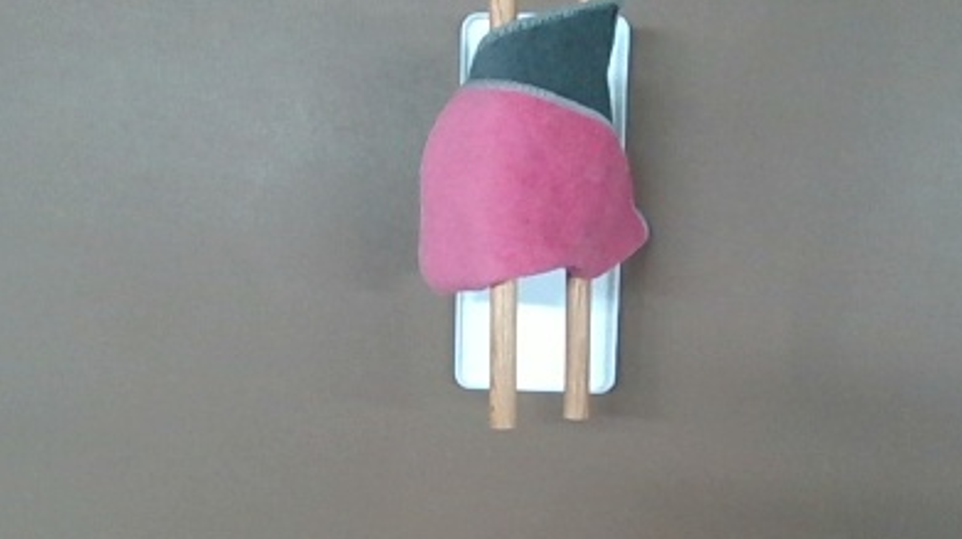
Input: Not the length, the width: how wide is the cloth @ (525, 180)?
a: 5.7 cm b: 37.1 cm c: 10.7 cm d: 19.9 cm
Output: c
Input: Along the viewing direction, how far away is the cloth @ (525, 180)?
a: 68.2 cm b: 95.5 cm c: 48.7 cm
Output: c
